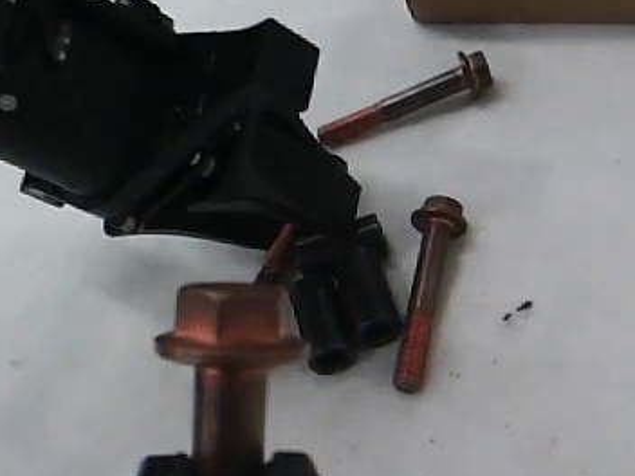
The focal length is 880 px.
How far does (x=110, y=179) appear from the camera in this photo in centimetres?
28.8

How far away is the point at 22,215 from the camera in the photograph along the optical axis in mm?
440

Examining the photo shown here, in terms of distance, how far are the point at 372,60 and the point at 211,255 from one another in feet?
0.394

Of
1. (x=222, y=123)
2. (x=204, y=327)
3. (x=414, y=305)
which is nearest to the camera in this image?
(x=204, y=327)

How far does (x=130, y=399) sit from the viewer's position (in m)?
0.349

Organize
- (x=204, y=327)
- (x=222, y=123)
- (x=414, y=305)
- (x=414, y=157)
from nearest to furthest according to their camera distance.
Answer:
(x=204, y=327) < (x=222, y=123) < (x=414, y=305) < (x=414, y=157)

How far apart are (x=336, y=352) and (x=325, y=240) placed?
43mm

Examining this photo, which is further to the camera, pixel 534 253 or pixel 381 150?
pixel 381 150

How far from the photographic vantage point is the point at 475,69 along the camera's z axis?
373mm

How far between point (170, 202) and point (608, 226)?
6.10 inches

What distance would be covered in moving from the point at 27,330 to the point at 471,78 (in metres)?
0.223

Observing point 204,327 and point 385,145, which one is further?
point 385,145

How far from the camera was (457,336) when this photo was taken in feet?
1.046

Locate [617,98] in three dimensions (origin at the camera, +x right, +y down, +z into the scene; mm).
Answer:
(115, -54, 359)

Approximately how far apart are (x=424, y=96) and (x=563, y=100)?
54 mm

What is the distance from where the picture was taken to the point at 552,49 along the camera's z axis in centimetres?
38.5

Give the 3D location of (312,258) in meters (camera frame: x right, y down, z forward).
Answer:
(-0.002, 0.008, 0.337)

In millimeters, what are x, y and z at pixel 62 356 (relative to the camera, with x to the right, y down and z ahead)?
(-111, 51, 375)

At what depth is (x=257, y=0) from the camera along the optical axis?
476mm

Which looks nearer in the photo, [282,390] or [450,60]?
[282,390]

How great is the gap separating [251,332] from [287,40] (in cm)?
17.7

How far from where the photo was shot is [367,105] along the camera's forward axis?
401 millimetres

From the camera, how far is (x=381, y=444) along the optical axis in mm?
303
